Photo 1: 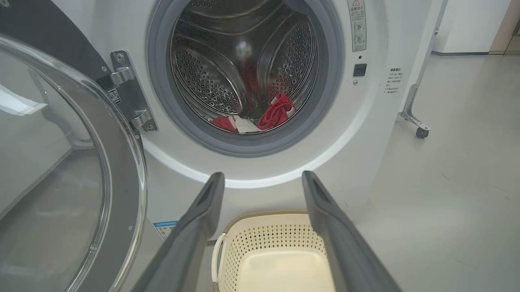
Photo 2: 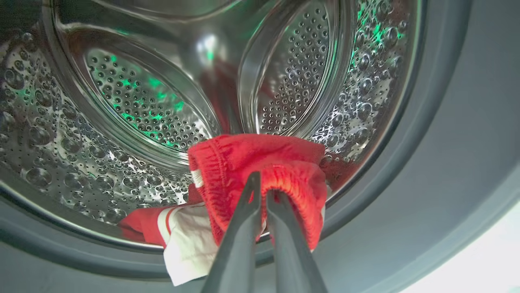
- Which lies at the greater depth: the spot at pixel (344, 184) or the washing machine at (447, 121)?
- The spot at pixel (344, 184).
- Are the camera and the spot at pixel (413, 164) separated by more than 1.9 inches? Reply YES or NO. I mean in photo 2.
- YES.
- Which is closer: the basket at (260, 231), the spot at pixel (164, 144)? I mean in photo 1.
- The spot at pixel (164, 144).
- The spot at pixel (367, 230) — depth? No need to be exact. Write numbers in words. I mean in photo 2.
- Five inches.
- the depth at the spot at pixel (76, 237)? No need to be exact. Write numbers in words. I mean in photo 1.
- Eight inches.
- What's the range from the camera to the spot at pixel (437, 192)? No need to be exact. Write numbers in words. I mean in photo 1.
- Twenty-six inches.
